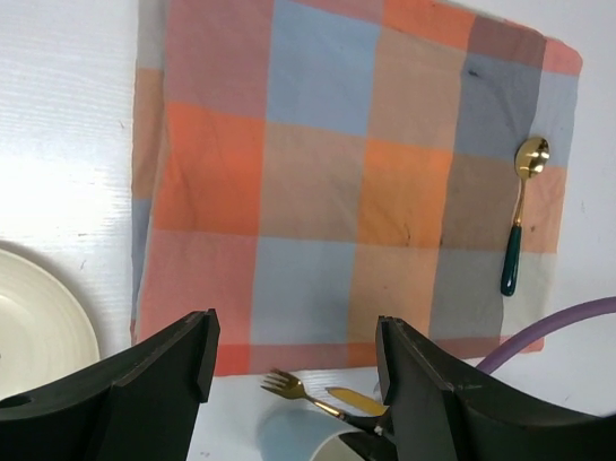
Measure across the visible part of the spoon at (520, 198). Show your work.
True span ≈ 16.6 cm
Edge pixels: (500, 279), (537, 136)
Apparent span = sqrt((537 - 500)^2 + (279 - 136)^2) = 148 px
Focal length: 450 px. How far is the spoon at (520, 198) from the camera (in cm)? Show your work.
Distance from the camera = focal length * true span / apparent span = 450 * 16.6 / 148 = 50.5 cm
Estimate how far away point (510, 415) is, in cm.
6.8
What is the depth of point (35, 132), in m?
0.341
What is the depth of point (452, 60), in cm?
45.1
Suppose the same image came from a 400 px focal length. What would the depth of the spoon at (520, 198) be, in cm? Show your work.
Distance from the camera = focal length * true span / apparent span = 400 * 16.6 / 148 = 44.9 cm
